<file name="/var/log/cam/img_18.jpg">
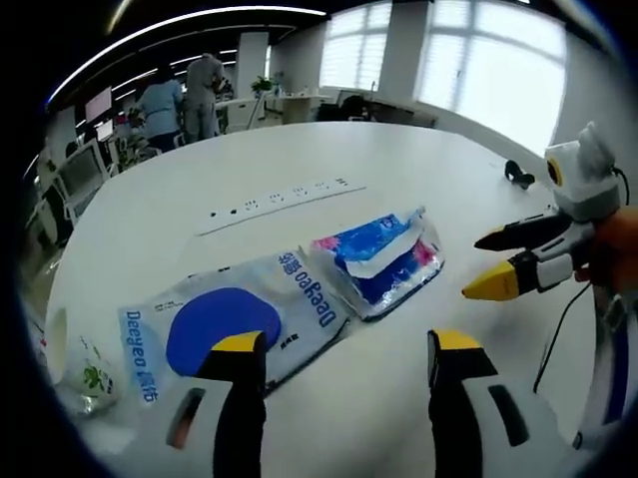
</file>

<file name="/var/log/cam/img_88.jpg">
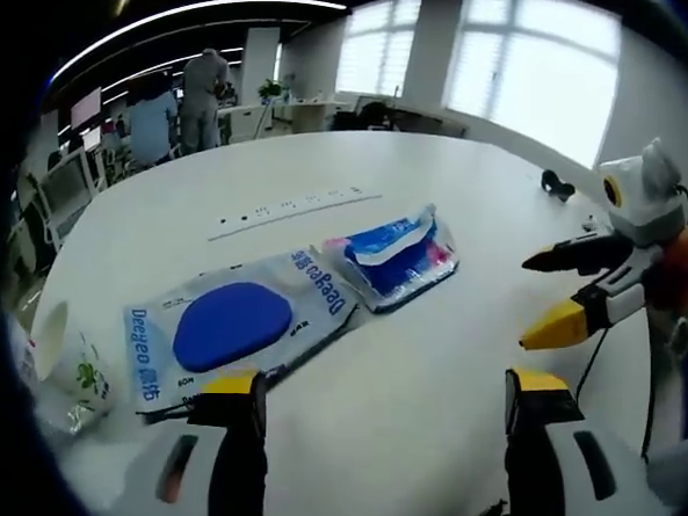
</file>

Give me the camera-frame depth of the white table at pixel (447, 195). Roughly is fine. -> approx. 0.46 meters
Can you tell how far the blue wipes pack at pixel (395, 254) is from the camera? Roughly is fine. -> approx. 0.22 meters
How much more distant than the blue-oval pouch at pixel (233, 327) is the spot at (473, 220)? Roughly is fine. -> approx. 0.20 meters
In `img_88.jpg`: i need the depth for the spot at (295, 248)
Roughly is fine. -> approx. 0.29 meters
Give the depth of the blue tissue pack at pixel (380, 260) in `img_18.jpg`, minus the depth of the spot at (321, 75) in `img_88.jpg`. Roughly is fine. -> -3.63 meters
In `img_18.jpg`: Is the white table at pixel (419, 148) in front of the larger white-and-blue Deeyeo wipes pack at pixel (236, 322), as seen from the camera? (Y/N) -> N
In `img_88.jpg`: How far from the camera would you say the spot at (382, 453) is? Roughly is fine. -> approx. 0.12 meters
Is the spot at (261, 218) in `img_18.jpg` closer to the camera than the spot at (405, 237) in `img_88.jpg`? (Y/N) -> N
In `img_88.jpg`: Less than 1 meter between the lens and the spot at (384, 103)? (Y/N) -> N
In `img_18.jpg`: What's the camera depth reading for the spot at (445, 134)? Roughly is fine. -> approx. 1.12 meters
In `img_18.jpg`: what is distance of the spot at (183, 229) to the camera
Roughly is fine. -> approx. 0.27 meters
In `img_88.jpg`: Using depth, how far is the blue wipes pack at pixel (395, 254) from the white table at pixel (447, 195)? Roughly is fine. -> approx. 0.32 meters
